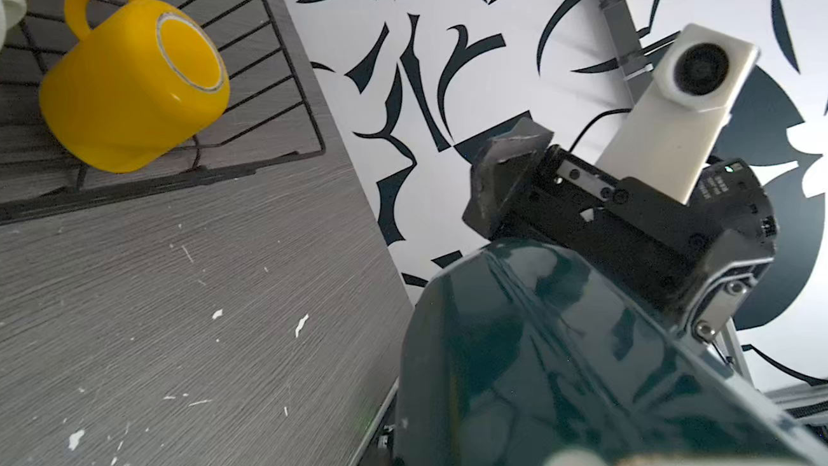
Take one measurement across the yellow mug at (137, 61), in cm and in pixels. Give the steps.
Real span ≈ 11.5 cm
Edge pixels: (66, 147), (179, 11)
Span in pixels = √((179 - 66)² + (147 - 11)²) = 177 px
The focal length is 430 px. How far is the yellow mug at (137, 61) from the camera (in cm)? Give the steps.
Distance from the camera = focal length × real span / span in pixels = 430 × 11.5 / 177 = 27.9 cm
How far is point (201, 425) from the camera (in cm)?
34.2
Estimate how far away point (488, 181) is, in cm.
19.9
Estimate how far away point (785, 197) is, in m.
0.600
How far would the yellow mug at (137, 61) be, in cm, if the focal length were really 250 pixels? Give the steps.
Distance from the camera = focal length × real span / span in pixels = 250 × 11.5 / 177 = 16.2 cm
